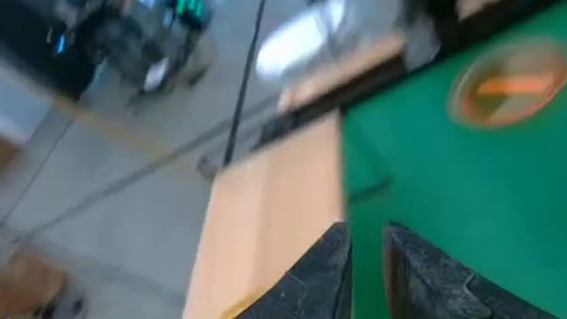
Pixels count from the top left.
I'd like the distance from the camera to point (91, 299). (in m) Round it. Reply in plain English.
The distance between the lens and point (91, 299) is 2.38m.
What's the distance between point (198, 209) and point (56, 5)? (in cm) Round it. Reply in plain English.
As the crow flies, point (198, 209) to point (56, 5) is 259cm.
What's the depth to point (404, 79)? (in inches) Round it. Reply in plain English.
Point (404, 79) sits 27in from the camera.
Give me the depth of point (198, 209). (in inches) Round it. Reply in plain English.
The distance between the lens and point (198, 209) is 90in.
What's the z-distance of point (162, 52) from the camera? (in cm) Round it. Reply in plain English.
The camera is separated from point (162, 52) by 401cm.
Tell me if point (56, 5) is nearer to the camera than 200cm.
No
